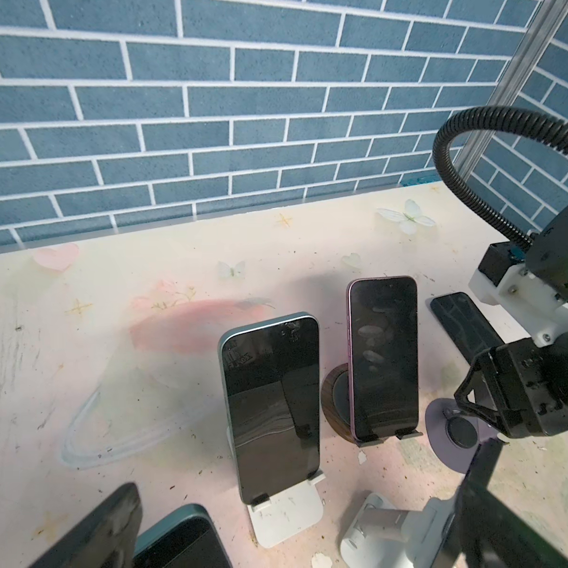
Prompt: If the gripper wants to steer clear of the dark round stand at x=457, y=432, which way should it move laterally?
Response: left

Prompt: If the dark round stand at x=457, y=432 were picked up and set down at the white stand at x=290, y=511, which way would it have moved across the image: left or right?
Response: left

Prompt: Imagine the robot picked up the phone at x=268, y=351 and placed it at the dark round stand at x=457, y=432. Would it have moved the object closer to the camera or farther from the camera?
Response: farther

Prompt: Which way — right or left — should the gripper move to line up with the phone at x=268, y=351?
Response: left

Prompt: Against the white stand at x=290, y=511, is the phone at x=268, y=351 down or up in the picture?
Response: up

